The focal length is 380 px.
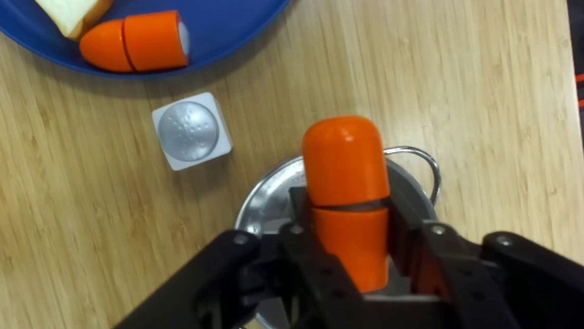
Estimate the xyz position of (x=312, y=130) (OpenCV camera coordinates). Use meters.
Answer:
(0.008, -0.014, 0.155)

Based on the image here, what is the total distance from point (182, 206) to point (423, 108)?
0.594ft

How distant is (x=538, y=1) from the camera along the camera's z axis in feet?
0.854

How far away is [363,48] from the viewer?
257mm

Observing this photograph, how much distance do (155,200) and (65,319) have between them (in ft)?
0.368

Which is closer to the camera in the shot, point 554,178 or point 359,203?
point 359,203

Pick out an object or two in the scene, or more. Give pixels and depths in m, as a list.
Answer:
- plate [227,14]: 0.247 m
- white shaker [189,131]: 0.192 m
- half carrot [347,179]: 0.147 m

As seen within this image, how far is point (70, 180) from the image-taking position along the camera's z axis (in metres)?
0.257

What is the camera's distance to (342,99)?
26.1cm

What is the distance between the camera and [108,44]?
218 millimetres

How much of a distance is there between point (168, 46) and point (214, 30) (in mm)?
39

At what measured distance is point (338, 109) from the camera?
26.1 cm

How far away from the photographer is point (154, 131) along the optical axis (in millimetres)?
256

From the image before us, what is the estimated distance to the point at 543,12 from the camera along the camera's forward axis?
10.30 inches

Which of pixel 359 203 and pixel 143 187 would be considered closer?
pixel 359 203

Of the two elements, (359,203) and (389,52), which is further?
(389,52)

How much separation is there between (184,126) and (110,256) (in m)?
0.135

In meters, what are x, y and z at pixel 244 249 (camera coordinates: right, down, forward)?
(-0.015, 0.026, 0.114)
